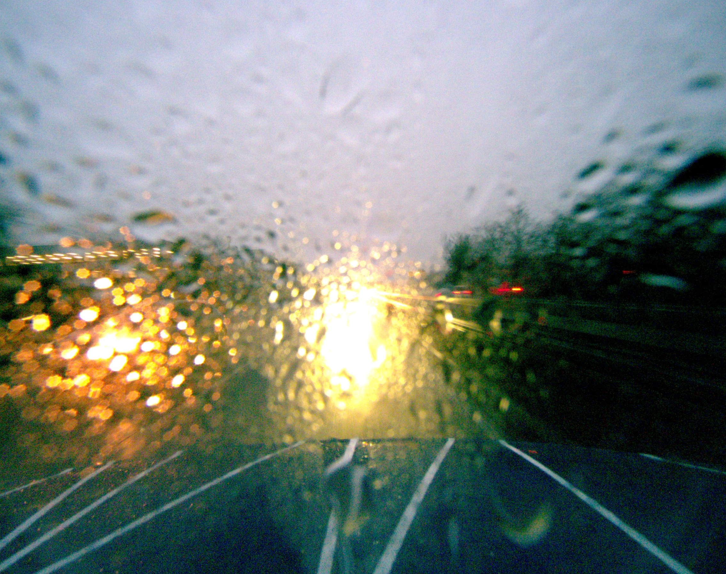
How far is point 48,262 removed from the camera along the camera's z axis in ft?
57.2

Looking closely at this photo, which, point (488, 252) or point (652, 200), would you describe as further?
point (488, 252)

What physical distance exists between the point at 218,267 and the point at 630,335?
4303 cm

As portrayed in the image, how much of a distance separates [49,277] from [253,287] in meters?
39.5

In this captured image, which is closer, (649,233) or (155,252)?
(649,233)

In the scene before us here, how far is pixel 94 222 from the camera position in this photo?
21.1 metres

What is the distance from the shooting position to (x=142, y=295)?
25.0 m

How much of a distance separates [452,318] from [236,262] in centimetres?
4302

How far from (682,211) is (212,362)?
27.3 metres

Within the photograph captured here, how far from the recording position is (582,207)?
2893 cm

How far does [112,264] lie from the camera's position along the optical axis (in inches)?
989

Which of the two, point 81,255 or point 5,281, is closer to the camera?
point 5,281

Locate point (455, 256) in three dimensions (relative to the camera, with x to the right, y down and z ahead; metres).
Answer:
(19.88, -6.59, 63.87)

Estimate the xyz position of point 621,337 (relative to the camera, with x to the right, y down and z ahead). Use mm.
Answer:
(2703, 530, 3118)

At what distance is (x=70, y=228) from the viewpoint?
62.5ft

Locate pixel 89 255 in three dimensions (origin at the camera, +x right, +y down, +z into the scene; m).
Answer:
(-21.02, -2.41, 21.59)

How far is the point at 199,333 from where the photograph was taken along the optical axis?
7.05 m

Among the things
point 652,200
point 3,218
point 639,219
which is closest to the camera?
point 3,218

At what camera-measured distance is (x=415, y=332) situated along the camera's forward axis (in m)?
10.6

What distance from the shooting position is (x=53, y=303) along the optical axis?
17.0m

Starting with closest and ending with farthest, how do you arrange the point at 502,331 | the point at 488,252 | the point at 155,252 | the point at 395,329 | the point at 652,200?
1. the point at 502,331
2. the point at 395,329
3. the point at 652,200
4. the point at 155,252
5. the point at 488,252

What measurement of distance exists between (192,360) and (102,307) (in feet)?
64.0

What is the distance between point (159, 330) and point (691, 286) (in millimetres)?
28791
